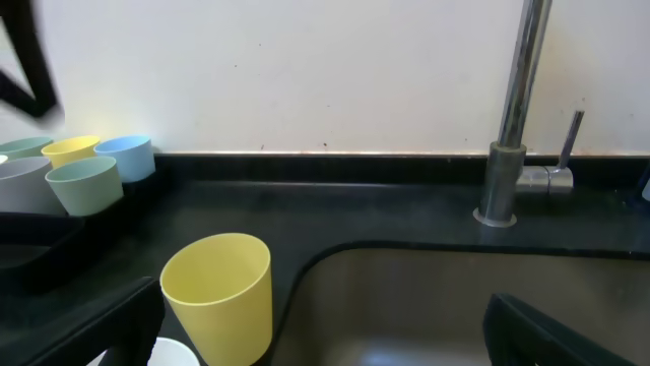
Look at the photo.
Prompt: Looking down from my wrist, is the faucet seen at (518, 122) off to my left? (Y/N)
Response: N.

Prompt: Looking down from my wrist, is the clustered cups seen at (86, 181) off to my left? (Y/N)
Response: Y.

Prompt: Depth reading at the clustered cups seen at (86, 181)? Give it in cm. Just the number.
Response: 38.4

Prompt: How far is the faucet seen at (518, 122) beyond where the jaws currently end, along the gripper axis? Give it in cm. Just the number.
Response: 27.3

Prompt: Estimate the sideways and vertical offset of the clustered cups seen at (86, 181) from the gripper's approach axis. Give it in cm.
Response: left by 28.0 / down by 10.1

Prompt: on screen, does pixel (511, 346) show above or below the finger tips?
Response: Below.

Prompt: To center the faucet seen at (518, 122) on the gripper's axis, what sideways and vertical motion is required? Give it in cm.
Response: right by 20.0 / down by 3.0

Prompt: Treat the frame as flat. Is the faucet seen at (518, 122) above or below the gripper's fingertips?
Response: Above.

